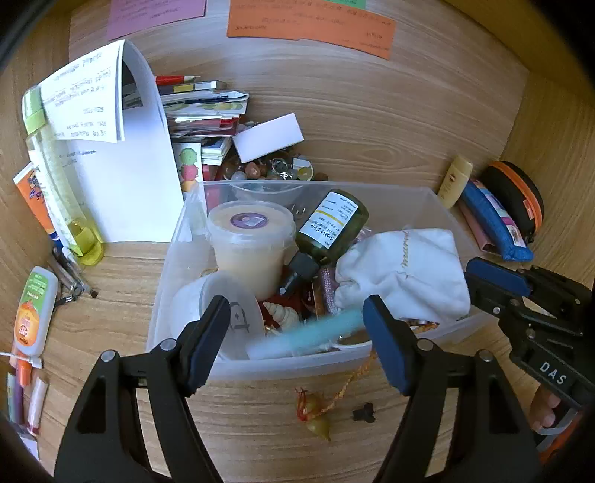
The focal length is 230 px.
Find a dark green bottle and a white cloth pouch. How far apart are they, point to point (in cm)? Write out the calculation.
Dark green bottle: at (329, 232), depth ≈ 16.6 cm
White cloth pouch: at (414, 269), depth ≈ 13.5 cm
Gap in the image plane ≈ 5.8 cm
Depth gap = 16.6 - 13.5 = 3.1 cm
Distance = √(gap in the image plane² + depth gap²) = √(5.8² + 3.1²) = 6.6 cm
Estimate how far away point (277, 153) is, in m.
0.256
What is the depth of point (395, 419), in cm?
13.1
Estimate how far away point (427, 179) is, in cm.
36.0
